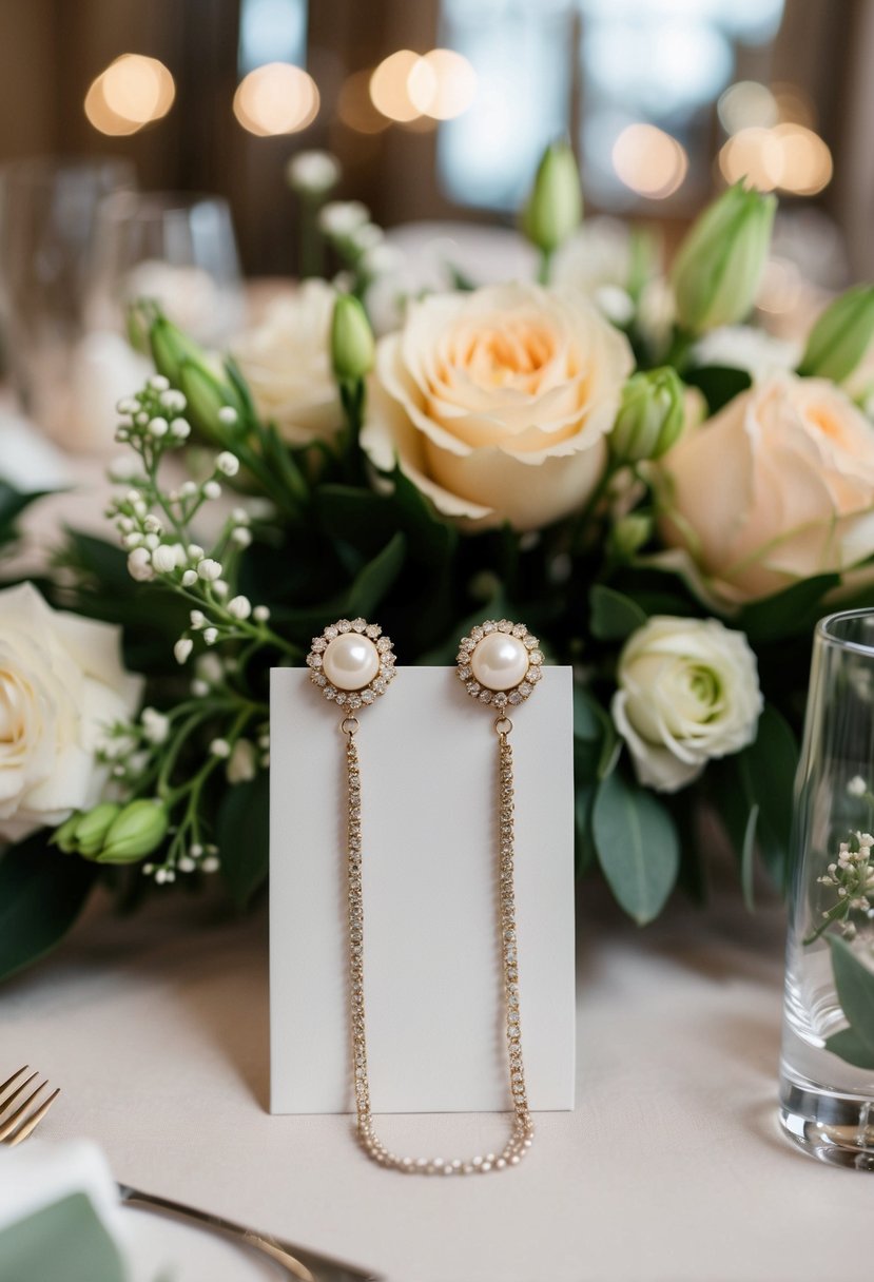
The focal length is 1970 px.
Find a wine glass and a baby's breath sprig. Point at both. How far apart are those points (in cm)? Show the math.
Wine glass: at (167, 263), depth ≈ 88.3 cm
Baby's breath sprig: at (209, 636), depth ≈ 46.9 cm
Offset in the image plane ≈ 18.1 cm
Depth offset = 88.3 - 46.9 = 41.4 cm
Total distance = √(offset in the image plane² + depth offset²) = √(18.1² + 41.4²) = 45.2 cm
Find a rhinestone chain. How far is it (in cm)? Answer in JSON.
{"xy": [510, 978], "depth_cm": 46.5}
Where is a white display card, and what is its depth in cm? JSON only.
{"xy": [416, 897], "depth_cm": 46.5}
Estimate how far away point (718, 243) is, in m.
0.55
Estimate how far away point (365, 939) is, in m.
0.47
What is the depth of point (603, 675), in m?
0.54
